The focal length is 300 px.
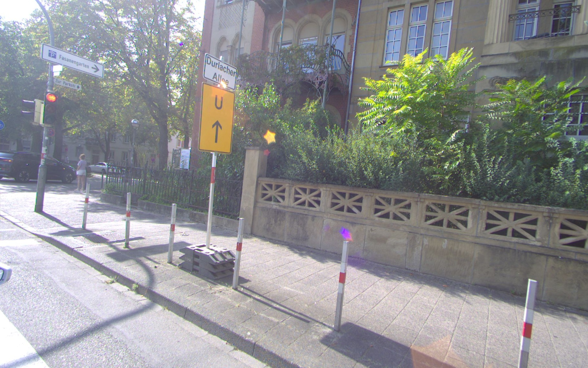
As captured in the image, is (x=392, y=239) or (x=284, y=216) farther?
(x=284, y=216)

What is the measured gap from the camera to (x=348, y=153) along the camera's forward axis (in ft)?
20.9

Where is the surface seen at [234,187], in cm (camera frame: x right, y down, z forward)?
(-164, -12, 813)

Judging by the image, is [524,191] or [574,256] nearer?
[574,256]

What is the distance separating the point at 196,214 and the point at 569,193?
794 cm

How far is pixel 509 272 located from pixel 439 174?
1.91m

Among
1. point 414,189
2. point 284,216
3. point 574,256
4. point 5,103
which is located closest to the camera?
point 574,256

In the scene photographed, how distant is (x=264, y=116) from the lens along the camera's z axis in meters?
7.35

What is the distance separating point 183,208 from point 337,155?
16.5 ft

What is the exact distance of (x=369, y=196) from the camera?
5938 mm

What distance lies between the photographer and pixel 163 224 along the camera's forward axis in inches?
304

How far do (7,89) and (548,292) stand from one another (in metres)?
33.2

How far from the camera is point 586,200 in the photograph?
180 inches

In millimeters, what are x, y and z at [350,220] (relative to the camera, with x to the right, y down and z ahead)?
(1123, 545, 6122)

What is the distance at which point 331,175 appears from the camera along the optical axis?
6461 millimetres

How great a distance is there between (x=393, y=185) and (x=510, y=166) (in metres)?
1.96

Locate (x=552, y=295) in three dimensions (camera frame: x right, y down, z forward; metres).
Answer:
(3.82, 1.47, 4.49)

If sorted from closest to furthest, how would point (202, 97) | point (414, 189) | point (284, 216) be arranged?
point (202, 97)
point (414, 189)
point (284, 216)

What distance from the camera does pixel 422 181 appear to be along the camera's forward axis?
6032 millimetres

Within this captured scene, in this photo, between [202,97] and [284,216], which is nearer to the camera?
[202,97]

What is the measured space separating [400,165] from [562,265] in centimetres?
290

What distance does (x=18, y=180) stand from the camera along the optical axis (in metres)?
15.3

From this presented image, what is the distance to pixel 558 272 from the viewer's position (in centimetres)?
447
